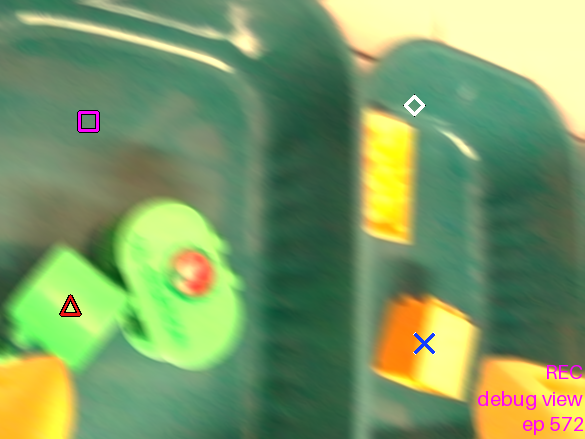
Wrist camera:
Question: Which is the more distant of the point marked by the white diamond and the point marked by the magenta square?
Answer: point marked by the white diamond

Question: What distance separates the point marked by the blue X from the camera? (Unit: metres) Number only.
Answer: 0.275

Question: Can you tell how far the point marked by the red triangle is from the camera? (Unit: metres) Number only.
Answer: 0.184

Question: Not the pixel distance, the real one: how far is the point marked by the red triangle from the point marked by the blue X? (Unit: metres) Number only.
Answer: 0.171

